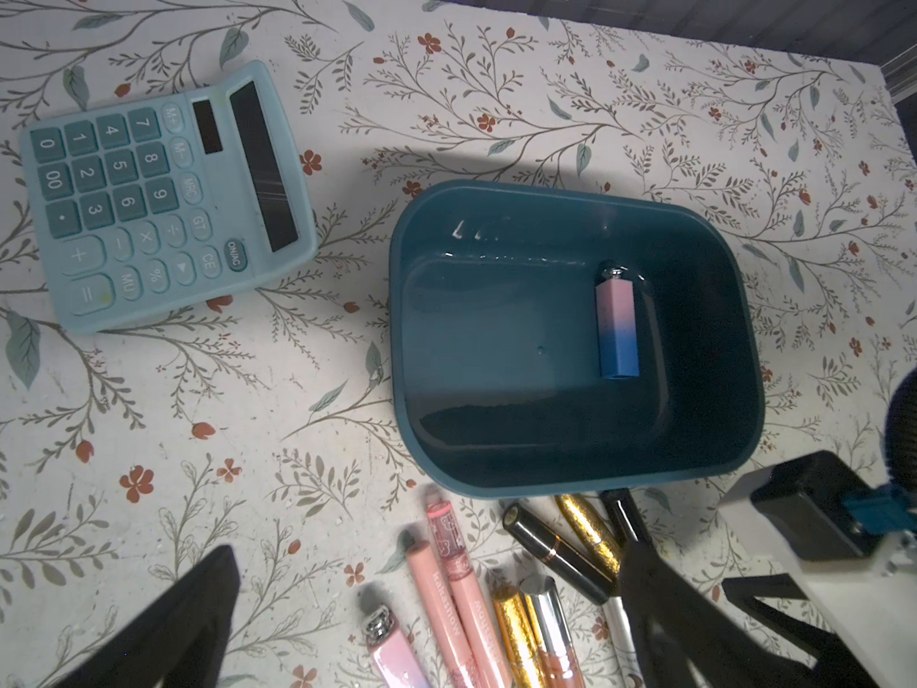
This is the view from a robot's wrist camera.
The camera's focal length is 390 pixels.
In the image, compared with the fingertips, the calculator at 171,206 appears higher.
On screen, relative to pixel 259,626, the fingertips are higher.
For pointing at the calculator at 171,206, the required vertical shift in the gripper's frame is up.
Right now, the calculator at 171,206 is 226mm from the gripper tips.
